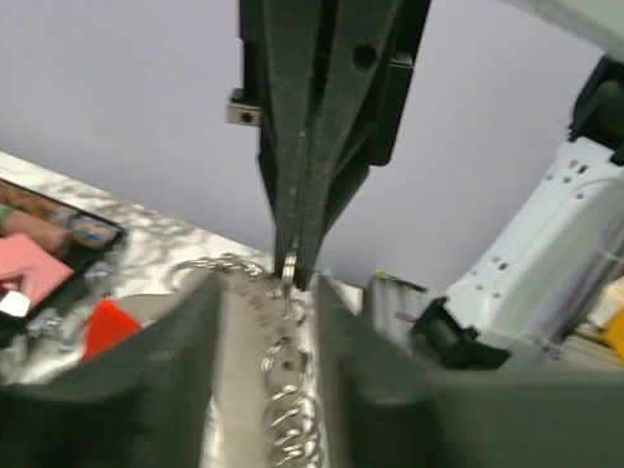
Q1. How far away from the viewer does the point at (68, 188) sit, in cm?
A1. Depth: 71 centimetres.

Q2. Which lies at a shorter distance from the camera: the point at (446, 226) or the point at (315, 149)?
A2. Pretty sure it's the point at (315, 149).

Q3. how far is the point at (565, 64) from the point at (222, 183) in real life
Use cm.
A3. ~51 centimetres

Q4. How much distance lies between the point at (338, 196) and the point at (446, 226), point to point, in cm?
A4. Straight line: 61 centimetres.

